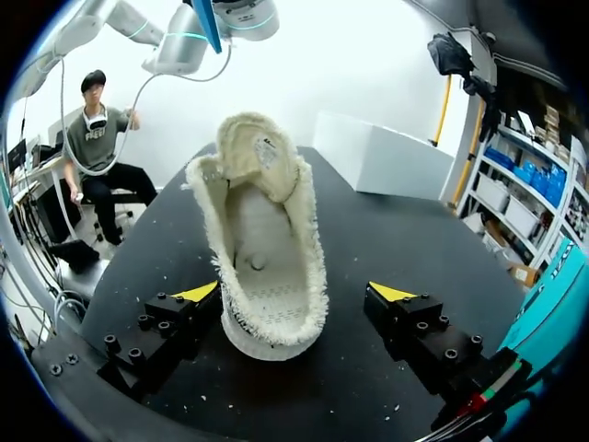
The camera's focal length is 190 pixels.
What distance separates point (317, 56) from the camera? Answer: It's roughly 1103 mm from the lens.
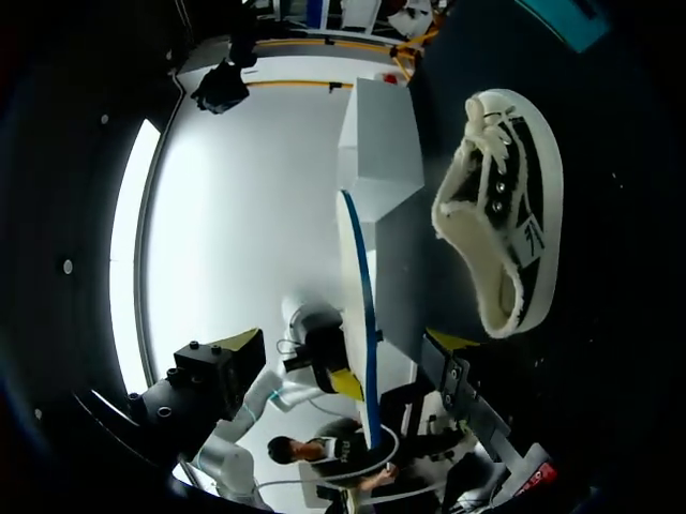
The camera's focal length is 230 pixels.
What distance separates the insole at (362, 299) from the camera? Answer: It's roughly 137 mm from the lens.
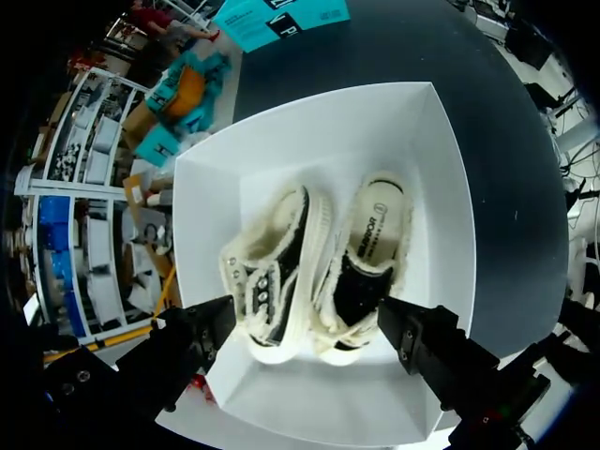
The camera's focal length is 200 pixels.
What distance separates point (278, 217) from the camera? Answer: It's roughly 273 mm from the lens.
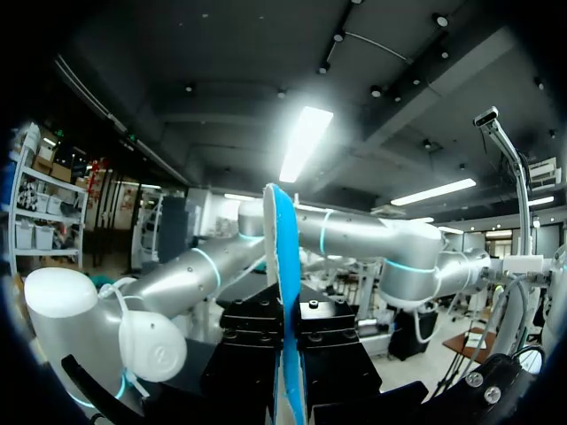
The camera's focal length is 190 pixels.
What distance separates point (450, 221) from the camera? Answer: It's roughly 4566 mm from the lens.
